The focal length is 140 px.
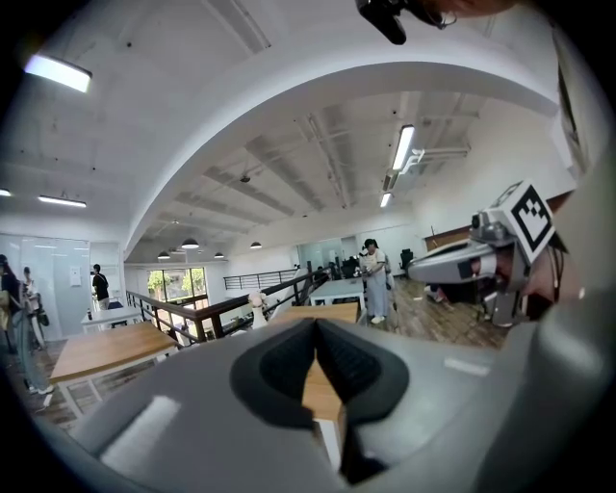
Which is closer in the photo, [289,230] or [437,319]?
[437,319]

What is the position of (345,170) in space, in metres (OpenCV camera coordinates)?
(0.932, -2.094, 3.731)

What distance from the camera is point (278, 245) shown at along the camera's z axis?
6.76 meters

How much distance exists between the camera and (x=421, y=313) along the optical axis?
213.9 cm

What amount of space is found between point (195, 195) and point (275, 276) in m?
4.79

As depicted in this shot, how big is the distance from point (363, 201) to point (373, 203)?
0.47m

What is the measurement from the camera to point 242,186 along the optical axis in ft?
13.06

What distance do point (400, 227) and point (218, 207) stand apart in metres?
7.26

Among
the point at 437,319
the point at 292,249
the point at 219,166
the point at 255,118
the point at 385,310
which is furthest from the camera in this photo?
the point at 292,249

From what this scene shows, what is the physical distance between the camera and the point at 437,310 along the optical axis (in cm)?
202.2

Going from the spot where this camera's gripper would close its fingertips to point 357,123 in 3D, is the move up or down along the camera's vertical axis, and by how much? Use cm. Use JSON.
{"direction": "up", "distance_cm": 225.8}

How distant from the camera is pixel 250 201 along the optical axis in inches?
199.57

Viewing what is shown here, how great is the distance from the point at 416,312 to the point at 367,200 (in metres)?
4.88

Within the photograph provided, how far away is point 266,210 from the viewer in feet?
20.08

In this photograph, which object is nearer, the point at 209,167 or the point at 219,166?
the point at 209,167

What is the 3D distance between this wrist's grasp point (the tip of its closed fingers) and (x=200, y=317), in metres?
1.14

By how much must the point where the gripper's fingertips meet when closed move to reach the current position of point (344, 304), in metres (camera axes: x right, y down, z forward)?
(0.338, 0.575, 1.356)

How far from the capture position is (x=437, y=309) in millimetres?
2049

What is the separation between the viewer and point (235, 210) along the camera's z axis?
5.40 metres

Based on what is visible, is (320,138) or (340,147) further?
(340,147)

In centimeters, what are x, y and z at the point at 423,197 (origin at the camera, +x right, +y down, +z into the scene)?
(402.0, -173.9, 435.5)

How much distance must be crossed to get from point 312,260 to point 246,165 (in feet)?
15.32

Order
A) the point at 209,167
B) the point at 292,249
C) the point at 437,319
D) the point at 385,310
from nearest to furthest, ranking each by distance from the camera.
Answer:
the point at 209,167
the point at 437,319
the point at 385,310
the point at 292,249

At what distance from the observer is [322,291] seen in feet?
7.73

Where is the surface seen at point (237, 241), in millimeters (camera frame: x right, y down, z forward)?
(-4037, -257, 7385)

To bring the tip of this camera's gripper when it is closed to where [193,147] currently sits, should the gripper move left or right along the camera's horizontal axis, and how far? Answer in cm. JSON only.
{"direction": "left", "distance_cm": 94.0}

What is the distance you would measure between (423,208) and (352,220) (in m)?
2.86
